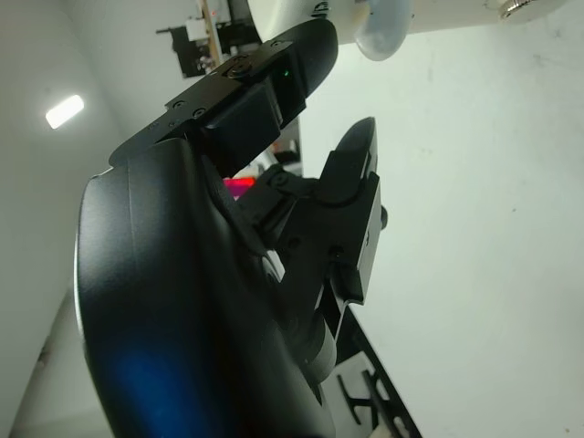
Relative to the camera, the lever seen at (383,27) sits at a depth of 10.2 centimetres.
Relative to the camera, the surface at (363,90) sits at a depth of 37.4 centimetres.
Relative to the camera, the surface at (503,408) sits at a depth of 27.7 centimetres.
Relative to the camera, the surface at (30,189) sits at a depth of 241.9 centimetres.
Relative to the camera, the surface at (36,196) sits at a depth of 247.8 centimetres.
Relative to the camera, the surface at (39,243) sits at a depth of 245.6 centimetres.
